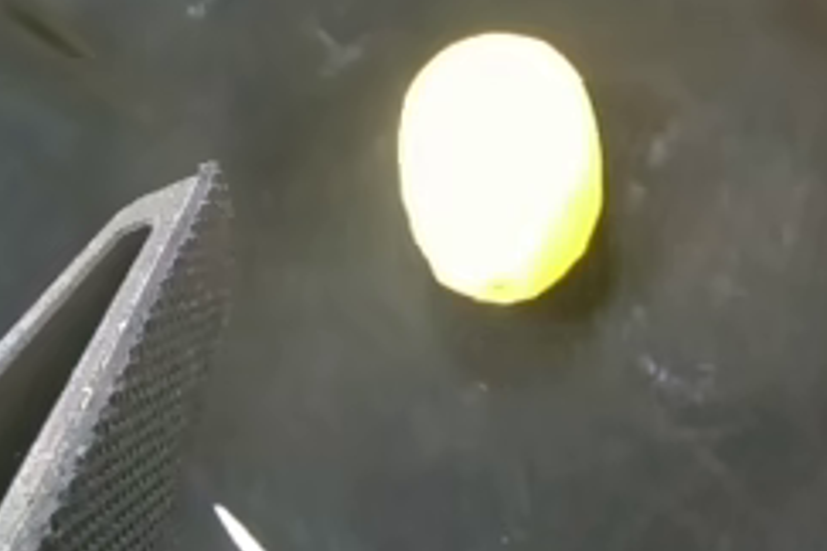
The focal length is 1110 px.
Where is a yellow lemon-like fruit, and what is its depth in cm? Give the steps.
Position in the image: (498, 141)
Edge pixels: (500, 35), (500, 301)
Apparent span = 301 - 35 = 266 px
Physical span ~ 8.3 cm
Distance = focal length * physical span / apparent span = 1110 * 8.3 / 266 = 34.6 cm
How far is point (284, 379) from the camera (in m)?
0.354
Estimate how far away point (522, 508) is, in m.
0.327
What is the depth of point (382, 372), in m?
0.350
